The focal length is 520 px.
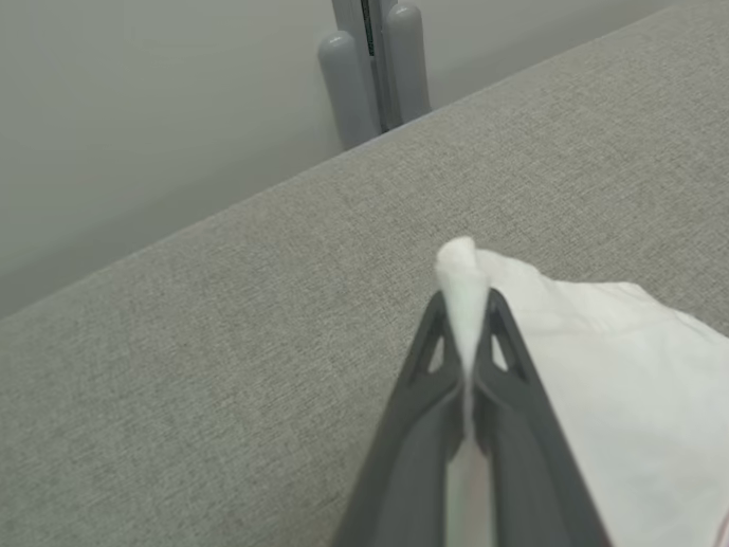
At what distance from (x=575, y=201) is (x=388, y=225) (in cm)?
8.6

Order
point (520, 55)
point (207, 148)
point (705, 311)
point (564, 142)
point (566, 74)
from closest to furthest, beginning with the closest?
1. point (705, 311)
2. point (564, 142)
3. point (566, 74)
4. point (207, 148)
5. point (520, 55)

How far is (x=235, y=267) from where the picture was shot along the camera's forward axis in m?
0.248

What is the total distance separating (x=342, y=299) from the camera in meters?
0.223

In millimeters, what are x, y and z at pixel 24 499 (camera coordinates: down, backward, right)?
(80, -208, -117)

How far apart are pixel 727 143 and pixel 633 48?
94mm

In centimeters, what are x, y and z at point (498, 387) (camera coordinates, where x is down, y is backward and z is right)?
(1.7, -7.5, 2.0)

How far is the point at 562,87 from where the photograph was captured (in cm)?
27.4

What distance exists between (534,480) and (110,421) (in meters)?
0.195

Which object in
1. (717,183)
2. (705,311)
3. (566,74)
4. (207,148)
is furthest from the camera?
(207,148)

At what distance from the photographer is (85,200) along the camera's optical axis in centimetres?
51.4

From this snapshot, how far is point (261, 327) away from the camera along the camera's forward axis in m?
0.225

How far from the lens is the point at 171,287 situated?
9.87 inches

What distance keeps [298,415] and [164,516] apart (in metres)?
0.053

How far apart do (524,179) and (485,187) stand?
0.019 metres

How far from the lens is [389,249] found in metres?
0.233

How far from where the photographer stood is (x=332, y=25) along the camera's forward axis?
49.2 cm

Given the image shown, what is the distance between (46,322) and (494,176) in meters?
0.209

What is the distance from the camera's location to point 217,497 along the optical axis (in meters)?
0.191

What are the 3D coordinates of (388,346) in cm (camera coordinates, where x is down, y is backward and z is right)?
(2.9, -20.6, 1.0)

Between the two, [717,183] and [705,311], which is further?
[717,183]

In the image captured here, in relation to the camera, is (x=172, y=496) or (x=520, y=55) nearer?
(x=172, y=496)
